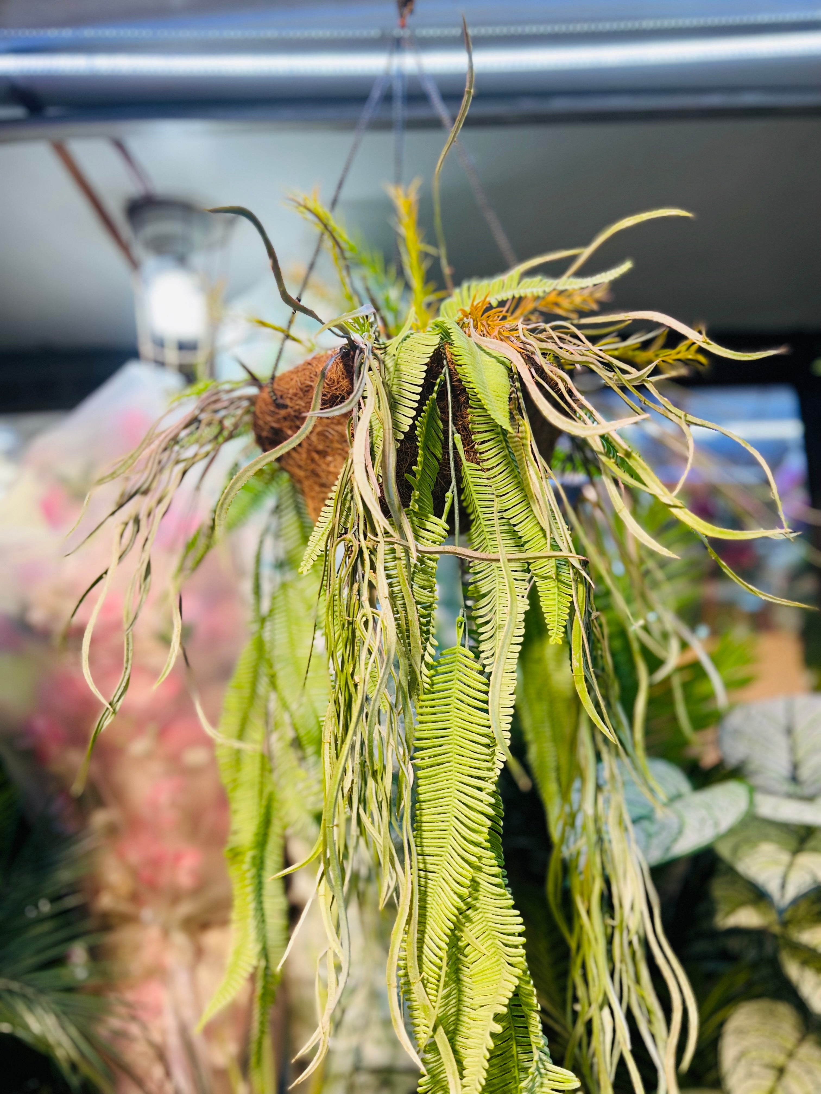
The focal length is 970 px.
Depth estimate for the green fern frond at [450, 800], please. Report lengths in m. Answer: 0.75
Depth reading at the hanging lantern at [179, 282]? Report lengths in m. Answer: 1.65
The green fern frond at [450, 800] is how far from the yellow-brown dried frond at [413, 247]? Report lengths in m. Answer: 0.51
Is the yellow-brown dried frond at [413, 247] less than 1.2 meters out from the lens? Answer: Yes.
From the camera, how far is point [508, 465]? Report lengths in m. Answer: 0.81
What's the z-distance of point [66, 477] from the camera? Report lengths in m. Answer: 1.40
